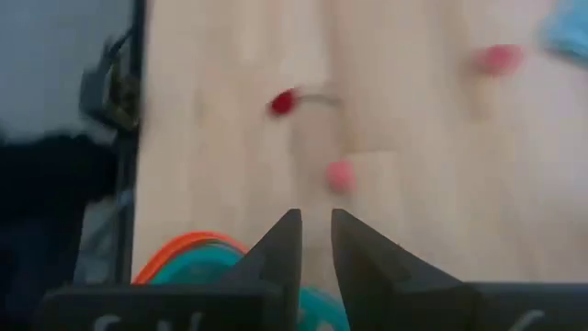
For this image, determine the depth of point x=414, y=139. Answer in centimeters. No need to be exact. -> 28 centimeters or so.
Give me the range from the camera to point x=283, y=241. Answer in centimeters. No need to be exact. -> Around 8 centimeters.
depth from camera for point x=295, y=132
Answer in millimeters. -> Depth: 289 millimeters.
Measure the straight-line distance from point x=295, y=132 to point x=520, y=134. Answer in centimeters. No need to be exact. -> They're about 21 centimeters apart.
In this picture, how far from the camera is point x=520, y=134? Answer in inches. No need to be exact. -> Somewhere near 11 inches.
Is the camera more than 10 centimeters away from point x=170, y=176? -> Yes
